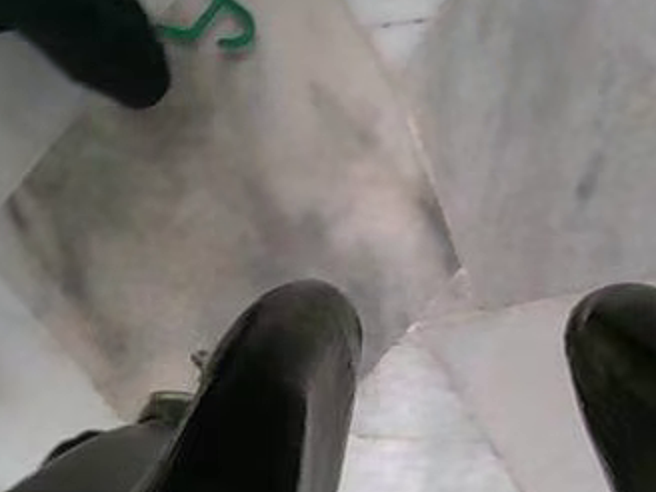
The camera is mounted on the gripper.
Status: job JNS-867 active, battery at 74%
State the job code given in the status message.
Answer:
JNS-867
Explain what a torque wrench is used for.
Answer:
A torque wrench is used to tighten a fastener to a specific torque.
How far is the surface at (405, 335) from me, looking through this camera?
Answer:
Approximately 25.3 in.
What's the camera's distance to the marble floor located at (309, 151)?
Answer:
Somewhere near 25.5 in.
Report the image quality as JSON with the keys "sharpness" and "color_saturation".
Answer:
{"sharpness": "soft and blurry", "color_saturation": "muted"}
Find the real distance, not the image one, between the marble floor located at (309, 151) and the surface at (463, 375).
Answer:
They're about 8.5 in apart.
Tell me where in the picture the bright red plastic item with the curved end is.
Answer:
The plastic item with the curved end is green, not red, and it is near the top edge, left of center.
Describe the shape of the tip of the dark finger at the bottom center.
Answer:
The tip is smoothly rounded.
